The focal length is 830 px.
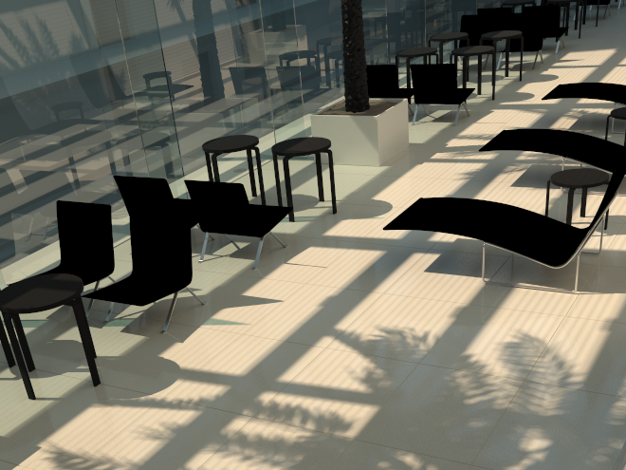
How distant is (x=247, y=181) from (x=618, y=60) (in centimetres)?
857

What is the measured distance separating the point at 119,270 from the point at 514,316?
422 centimetres

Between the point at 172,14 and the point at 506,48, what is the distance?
7.73 m

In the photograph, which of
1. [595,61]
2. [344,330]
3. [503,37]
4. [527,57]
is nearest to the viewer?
[344,330]

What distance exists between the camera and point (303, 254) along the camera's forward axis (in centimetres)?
882

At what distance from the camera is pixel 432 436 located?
5.42 m

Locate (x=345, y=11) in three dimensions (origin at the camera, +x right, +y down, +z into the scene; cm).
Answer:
(41, -277, 1160)

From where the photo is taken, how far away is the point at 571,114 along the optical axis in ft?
43.3

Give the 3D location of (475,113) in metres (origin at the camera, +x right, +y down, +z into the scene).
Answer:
(2.55, -1.83, 13.87)

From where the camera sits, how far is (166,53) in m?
10.3

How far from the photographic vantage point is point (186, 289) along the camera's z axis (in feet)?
25.1

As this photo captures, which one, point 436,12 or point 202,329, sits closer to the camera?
point 202,329

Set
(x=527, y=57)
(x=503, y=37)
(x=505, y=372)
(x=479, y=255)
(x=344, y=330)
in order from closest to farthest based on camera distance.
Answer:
(x=505, y=372)
(x=344, y=330)
(x=479, y=255)
(x=503, y=37)
(x=527, y=57)

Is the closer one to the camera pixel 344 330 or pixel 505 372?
pixel 505 372

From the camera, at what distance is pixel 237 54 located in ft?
37.9

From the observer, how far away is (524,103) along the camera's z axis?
558 inches

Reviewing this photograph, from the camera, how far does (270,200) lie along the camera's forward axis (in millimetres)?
10682

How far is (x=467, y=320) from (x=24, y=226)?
4488 mm

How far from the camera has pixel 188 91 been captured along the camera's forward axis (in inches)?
420

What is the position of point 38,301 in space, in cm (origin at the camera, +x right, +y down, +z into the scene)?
(-207, 49, 626)

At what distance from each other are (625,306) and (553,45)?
12.8m

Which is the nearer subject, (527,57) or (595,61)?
(595,61)

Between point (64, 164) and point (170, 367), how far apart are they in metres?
3.16
